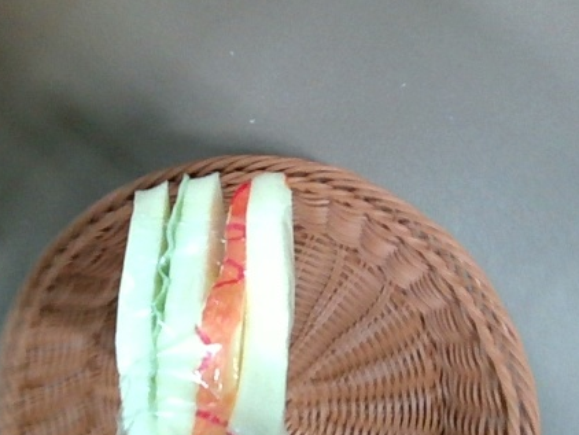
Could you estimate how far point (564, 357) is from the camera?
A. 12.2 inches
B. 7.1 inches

A. 12.2 inches

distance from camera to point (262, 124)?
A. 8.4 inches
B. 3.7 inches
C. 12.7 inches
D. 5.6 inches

C. 12.7 inches

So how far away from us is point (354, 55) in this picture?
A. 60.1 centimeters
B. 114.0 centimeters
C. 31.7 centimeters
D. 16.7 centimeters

C. 31.7 centimeters

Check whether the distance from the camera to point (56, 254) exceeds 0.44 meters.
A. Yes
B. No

B. No

